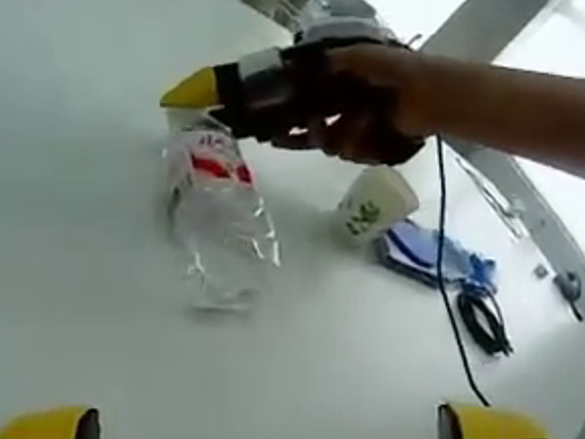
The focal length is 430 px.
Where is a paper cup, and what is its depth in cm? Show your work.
Pixel: (381, 197)
Edges: (356, 181), (387, 228)
Size in the image = √((387 - 356)² + (228 - 181)²) = 56 px
Actual size ≈ 5.9 cm
Depth = focal length × actual size / size in the image = 430 × 5.9 / 56 = 45.3 cm
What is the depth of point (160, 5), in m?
0.61
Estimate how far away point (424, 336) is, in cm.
41.9
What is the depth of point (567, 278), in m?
1.46
